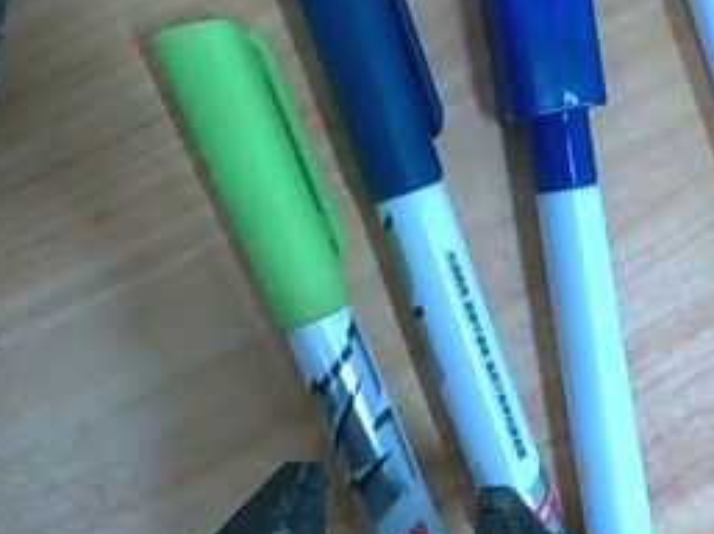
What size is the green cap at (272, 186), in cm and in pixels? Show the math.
Real span ~ 4.1 cm
Endpoints: (202, 23), (328, 314)
Span in the image = sqrt((328 - 202)**2 + (314 - 23)**2) = 317 px
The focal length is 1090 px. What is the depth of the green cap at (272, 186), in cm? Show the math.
Depth = focal length * real span / span in the image = 1090 * 4.1 / 317 = 14.1 cm
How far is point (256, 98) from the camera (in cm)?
14.3
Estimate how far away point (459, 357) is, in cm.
15.1
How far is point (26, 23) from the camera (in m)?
0.15
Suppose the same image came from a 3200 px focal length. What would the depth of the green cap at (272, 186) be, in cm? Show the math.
Depth = focal length * real span / span in the image = 3200 * 4.1 / 317 = 41.4 cm
